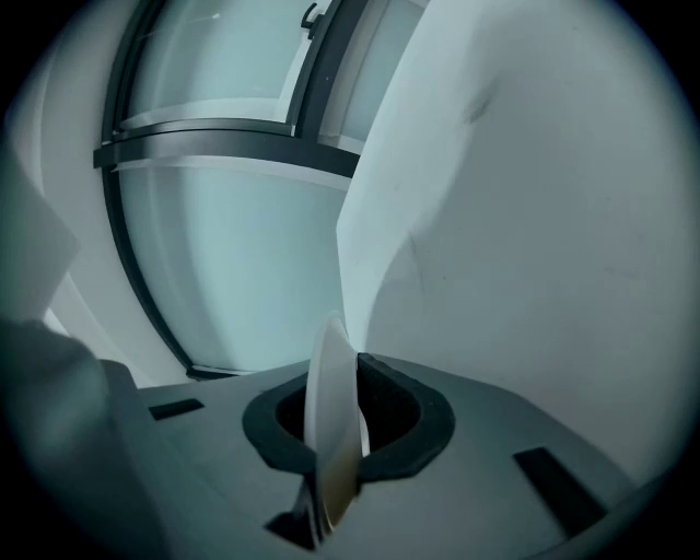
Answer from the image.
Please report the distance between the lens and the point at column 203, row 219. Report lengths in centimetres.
48.4 cm
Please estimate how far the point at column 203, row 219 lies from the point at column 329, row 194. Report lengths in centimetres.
49.0 cm
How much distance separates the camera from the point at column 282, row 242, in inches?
23.8 in
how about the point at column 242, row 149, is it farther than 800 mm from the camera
nope
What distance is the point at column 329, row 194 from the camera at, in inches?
21.2 in
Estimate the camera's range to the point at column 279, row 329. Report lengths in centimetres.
87.1 cm
